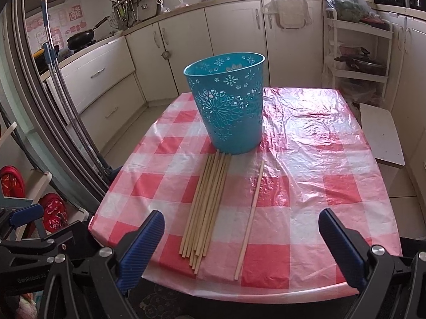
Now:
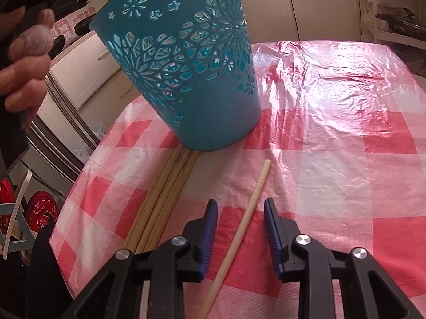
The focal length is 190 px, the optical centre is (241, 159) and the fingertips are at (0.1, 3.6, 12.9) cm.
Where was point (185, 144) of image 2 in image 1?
[222, 150]
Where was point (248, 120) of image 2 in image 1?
[258, 138]
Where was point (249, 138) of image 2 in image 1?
[259, 147]
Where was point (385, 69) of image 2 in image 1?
[332, 108]
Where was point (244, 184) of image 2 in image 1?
[262, 167]
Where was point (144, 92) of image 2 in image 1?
[214, 120]
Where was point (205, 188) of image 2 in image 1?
[242, 171]
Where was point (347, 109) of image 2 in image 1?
[307, 133]
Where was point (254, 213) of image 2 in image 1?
[270, 178]
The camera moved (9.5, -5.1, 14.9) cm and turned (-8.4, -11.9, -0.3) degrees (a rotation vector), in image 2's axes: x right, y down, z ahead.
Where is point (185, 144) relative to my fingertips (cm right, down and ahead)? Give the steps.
In image 1: (222, 150)
Lens distortion: small
Corrected for the turn = (222, 150) rotated by (8.4, 11.9, 0.3) degrees = (262, 122)
Shift in x = 262 − 185 = 77 px
Pixels from centre = 262 − 241 = 21 px
Depth = (focal length × move right − pixels from centre × move ahead) / shift = (190 × 9.5 − 21 × 14.9) / 77 = (1805 − 312.9) / 77 = 1492.1 / 77 = 19.4 cm
Right of the camera ≈ -6.0 cm
Down from the camera ≈ -1.5 cm
From the fingertips = (right, down, depth) − fingertips = (-6.0, -1.5, 19.4) − (0.1, 3.6, 12.9) = (-6.1, -5.1, 6.5) cm
Between the fingers? no
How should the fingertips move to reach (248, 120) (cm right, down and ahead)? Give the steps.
In image 1: (258, 138)
Lens distortion: small
Corrected for the turn = (258, 138) rotated by (8.4, 11.9, 0.3) degrees = (300, 108)
Shift in x = 300 − 248 = 52 px
Pixels from centre = 300 − 241 = 59 px
Depth = (focal length × move right − pixels from centre × move ahead) / shift = (190 × 9.5 − 59 × 14.9) / 52 = (1805 − 879.1) / 52 = 925.9 / 52 = 17.8 cm
Right of the camera = (x − centre x) × depth / focal length = (248 − 241) × 17.8 / 190 = 0.7 cm
Down from the camera = (y − centre y) × depth / focal length = (120 − 159) × 17.8 / 190 = -3.7 cm
From the fingertips = (right, down, depth) − fingertips = (0.7, -3.7, 17.8) − (0.1, 3.6, 12.9) = (0.6, -7.3, 4.9) cm
Between the fingers? no
